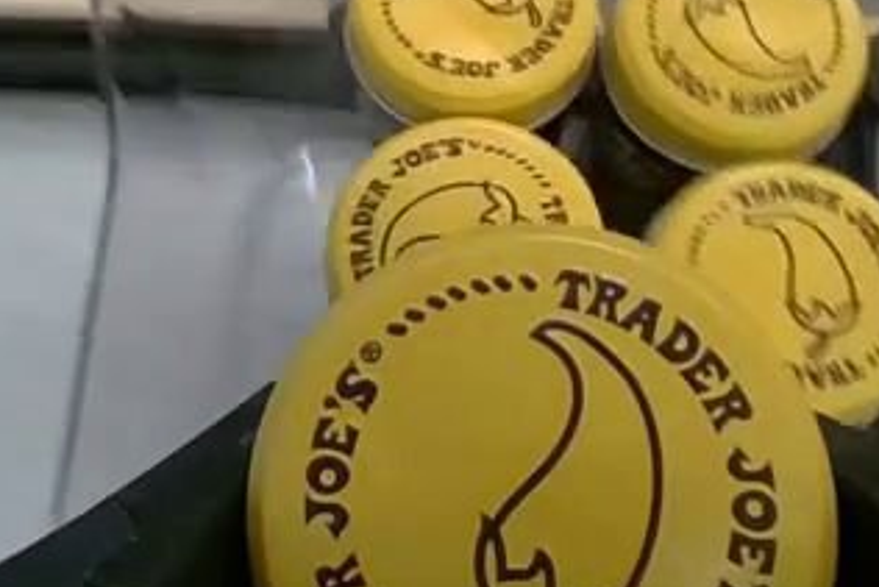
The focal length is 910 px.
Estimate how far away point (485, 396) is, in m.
0.078
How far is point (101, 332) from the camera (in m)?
0.274
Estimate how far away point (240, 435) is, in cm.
8.7
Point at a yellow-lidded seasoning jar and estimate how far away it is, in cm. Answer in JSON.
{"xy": [543, 507], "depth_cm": 7.5}
